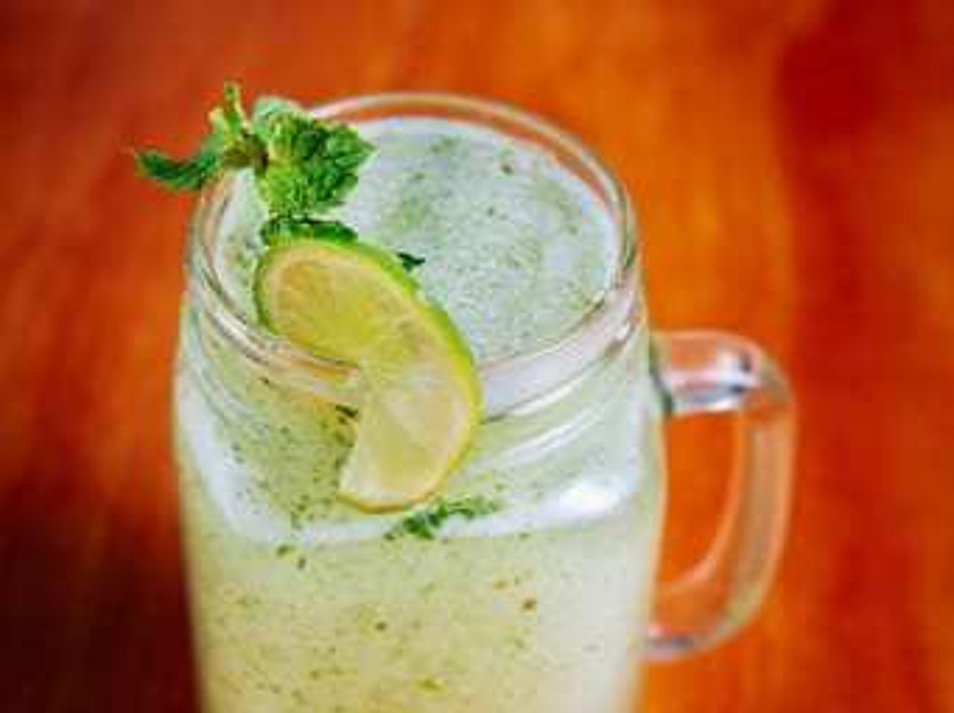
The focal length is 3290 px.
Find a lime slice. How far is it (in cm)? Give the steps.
Pixel: (384, 356)
Edge pixels: (309, 239), (443, 482)
Size in pixels = sqrt((443 - 309)^2 + (482 - 239)^2) = 277 px
Real size ≈ 4.1 cm
Depth = focal length * real size / size in pixels = 3290 * 4.1 / 277 = 48.7 cm
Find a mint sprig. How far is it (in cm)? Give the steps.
Pixel: (275, 163)
Edge pixels: (132, 152), (356, 180)
Size in pixels = sqrt((356 - 132)^2 + (180 - 152)^2) = 226 px
Real size ≈ 3.4 cm
Depth = focal length * real size / size in pixels = 3290 * 3.4 / 226 = 49.5 cm
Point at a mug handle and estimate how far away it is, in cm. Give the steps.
Pixel: (745, 493)
Edge pixels: (717, 644), (734, 336)
Size in pixels = sqrt((734 - 717)^2 + (644 - 336)^2) = 308 px
Real size ≈ 5.6 cm
Depth = focal length * real size / size in pixels = 3290 * 5.6 / 308 = 59.8 cm
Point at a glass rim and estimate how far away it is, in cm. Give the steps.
Pixel: (499, 370)
Edge pixels: (191, 281), (639, 253)
Size in pixels = sqrt((639 - 191)^2 + (281 - 253)^2) = 449 px
Real size ≈ 6.9 cm
Depth = focal length * real size / size in pixels = 3290 * 6.9 / 449 = 50.6 cm
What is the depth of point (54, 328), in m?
0.655
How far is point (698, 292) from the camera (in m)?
0.685
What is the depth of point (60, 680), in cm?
60.1
